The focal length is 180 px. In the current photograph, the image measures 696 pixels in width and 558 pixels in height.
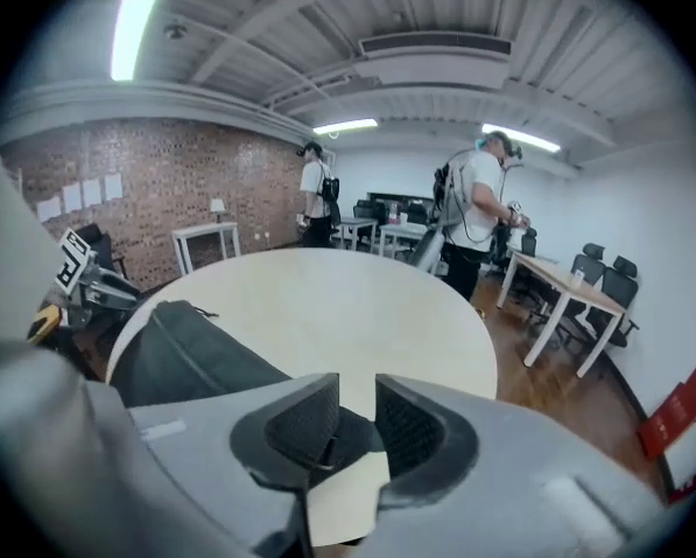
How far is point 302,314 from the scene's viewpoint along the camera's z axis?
39.8 cm

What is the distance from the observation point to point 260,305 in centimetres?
42.0

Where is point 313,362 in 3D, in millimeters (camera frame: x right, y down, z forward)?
(-60, 140, 275)

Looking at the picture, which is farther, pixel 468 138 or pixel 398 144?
pixel 398 144

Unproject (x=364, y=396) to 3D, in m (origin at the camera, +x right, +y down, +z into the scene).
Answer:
(0.022, 0.168, 0.221)

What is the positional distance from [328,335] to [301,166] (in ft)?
14.608

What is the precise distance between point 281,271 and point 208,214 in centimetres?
274.9

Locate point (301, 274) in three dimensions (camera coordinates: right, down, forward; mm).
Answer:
(-165, -15, 611)

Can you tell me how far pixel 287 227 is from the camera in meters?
3.887

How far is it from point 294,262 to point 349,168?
433.4cm

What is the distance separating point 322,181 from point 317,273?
148.0 centimetres

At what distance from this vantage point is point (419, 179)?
348.6cm

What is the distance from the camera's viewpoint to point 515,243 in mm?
2715

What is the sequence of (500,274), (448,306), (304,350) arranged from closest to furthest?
(304,350) → (448,306) → (500,274)

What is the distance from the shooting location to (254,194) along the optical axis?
9.627 feet

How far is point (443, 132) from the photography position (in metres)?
2.414

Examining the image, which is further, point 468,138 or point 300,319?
point 468,138

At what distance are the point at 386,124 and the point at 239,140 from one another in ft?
9.058

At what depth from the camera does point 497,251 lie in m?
2.851

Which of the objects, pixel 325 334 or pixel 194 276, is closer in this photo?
pixel 325 334

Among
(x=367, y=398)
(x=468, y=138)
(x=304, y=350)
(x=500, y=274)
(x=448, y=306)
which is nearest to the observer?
(x=367, y=398)

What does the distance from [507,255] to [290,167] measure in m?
4.910

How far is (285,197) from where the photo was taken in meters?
3.577
